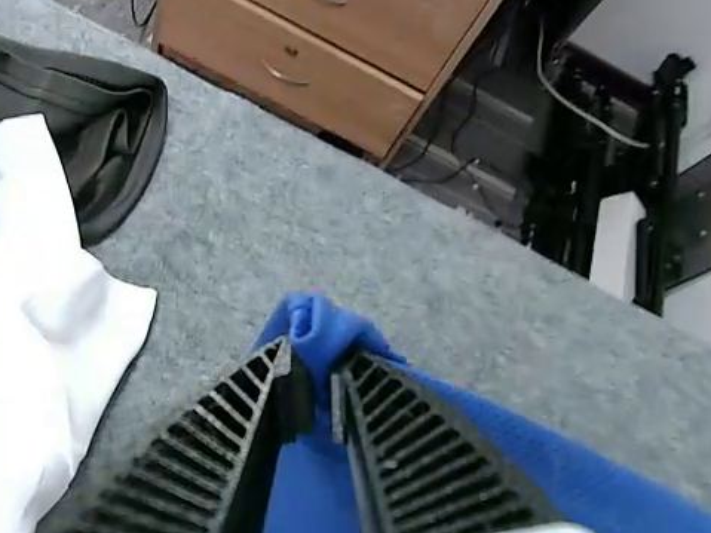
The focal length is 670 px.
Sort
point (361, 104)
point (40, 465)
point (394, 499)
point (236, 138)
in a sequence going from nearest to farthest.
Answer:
point (394, 499) → point (40, 465) → point (236, 138) → point (361, 104)

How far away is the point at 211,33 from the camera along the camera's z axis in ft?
3.298

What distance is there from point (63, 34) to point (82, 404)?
8.54 inches

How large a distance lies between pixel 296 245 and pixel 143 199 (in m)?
0.085

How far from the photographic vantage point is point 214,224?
1.195ft

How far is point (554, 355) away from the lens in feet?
1.303

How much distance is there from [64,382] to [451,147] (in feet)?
3.388

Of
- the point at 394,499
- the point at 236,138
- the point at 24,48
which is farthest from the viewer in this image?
the point at 236,138

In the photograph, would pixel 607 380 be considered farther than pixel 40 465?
Yes

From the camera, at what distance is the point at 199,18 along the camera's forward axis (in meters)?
0.990

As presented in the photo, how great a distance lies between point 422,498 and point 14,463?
25.2 cm

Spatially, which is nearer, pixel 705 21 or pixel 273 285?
pixel 273 285

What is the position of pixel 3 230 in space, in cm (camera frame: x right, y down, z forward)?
(-16.0, -1.6, 30.6)

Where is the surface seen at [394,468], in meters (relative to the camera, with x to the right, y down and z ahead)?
(0.005, 0.028, 0.095)

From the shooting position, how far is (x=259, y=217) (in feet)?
1.232

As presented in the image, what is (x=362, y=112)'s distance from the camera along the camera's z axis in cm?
104.3

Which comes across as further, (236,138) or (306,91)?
(306,91)

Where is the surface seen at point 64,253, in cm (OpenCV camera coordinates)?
(-13.5, -0.6, 31.2)

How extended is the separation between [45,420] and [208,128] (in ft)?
0.599

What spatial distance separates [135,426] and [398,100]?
790 mm

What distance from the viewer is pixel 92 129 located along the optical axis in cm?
34.9

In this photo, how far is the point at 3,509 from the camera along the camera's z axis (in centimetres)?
27.6

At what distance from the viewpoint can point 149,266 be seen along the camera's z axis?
0.342 m
